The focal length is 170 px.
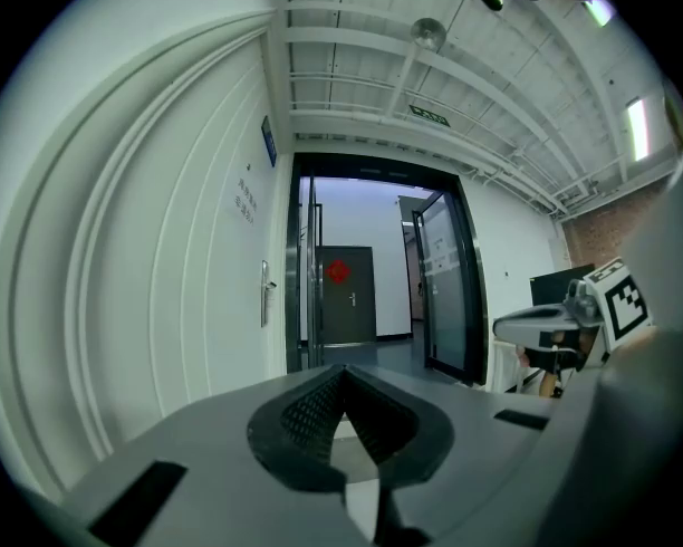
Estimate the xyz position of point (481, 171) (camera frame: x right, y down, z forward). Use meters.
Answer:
(1.753, -1.296, 1.571)

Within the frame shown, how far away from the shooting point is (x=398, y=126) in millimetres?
1203

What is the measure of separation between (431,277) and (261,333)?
2.153m

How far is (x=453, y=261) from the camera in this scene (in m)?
1.718

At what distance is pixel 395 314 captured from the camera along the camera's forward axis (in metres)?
4.025

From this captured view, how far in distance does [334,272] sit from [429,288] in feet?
7.701

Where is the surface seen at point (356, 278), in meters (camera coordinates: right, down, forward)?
(0.369, 0.123, 4.102)

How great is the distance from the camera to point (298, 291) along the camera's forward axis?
1.229 metres

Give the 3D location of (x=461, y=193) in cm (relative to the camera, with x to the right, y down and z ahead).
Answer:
(143.2, -96.5, 166.8)

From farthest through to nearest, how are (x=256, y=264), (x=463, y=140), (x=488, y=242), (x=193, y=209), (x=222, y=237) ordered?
(x=488, y=242)
(x=463, y=140)
(x=256, y=264)
(x=222, y=237)
(x=193, y=209)

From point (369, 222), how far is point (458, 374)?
394.1 cm

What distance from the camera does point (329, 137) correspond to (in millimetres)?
1575

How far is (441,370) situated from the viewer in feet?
5.964

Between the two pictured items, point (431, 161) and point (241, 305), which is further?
point (431, 161)

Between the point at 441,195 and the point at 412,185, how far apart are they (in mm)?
395

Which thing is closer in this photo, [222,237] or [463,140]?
[222,237]

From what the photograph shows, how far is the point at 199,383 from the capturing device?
27.4 centimetres

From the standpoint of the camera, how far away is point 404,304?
4112mm

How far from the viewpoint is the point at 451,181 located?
5.731 ft

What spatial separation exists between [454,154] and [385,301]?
331.9 cm

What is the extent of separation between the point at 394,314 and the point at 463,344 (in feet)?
8.239

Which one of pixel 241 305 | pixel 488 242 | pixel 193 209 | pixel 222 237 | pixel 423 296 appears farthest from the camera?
pixel 423 296

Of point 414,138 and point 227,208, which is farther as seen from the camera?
point 414,138
